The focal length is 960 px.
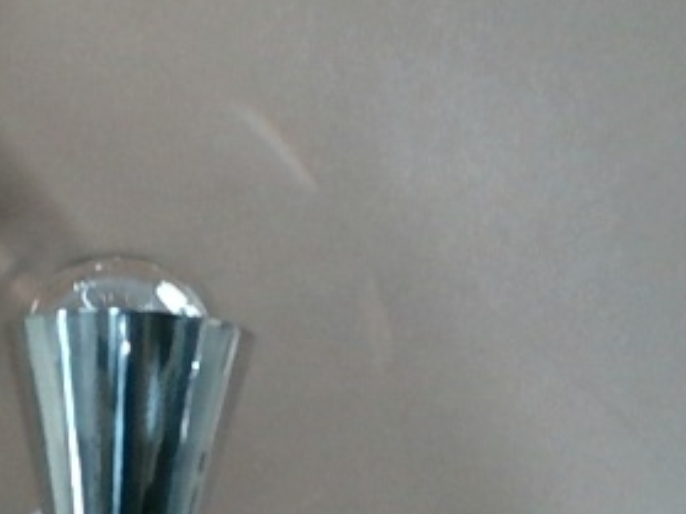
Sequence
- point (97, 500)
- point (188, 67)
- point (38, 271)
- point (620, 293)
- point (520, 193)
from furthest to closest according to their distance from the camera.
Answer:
point (620, 293), point (520, 193), point (38, 271), point (188, 67), point (97, 500)

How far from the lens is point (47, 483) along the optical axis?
5.47 inches

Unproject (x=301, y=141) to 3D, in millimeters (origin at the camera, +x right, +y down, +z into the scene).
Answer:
(-15, -38, 317)

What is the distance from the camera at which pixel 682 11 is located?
0.32m

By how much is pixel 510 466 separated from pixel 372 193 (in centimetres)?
14.3

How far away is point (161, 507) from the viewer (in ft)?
0.45

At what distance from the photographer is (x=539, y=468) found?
40.8cm

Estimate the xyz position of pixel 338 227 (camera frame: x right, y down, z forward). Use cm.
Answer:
(-0.3, -1.0, 33.5)

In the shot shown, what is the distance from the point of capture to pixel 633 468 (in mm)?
418

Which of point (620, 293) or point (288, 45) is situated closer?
point (288, 45)

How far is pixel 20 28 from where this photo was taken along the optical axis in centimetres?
28.0

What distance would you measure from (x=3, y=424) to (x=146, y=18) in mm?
164

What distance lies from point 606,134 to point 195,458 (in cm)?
23.4

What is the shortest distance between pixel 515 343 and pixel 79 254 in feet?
0.55

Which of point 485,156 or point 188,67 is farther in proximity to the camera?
point 485,156

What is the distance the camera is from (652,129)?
341 millimetres

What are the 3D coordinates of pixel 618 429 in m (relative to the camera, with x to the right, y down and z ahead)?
(0.109, 0.070, 0.405)

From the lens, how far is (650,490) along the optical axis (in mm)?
426

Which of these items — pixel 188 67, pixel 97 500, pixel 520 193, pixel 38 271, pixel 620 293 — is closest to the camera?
pixel 97 500

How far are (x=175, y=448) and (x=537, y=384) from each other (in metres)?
0.27

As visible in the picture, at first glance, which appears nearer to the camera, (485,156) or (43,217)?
(43,217)

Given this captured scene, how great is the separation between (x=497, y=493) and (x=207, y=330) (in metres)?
0.30

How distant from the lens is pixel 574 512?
425mm
